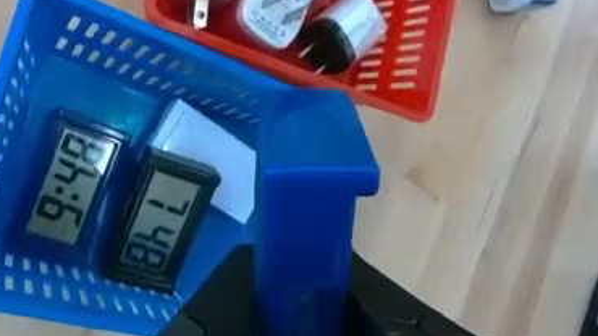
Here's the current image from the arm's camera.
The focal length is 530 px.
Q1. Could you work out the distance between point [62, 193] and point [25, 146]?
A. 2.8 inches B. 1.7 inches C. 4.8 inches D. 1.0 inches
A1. D. 1.0 inches

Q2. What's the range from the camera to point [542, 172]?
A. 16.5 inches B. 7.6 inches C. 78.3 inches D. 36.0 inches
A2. A. 16.5 inches

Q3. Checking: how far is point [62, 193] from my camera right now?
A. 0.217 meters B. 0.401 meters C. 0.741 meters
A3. A. 0.217 meters

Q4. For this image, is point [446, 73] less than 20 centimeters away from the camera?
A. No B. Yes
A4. A. No

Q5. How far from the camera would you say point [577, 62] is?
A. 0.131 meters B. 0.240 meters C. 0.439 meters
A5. C. 0.439 meters

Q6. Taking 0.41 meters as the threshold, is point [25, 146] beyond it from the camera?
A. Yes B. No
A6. B. No

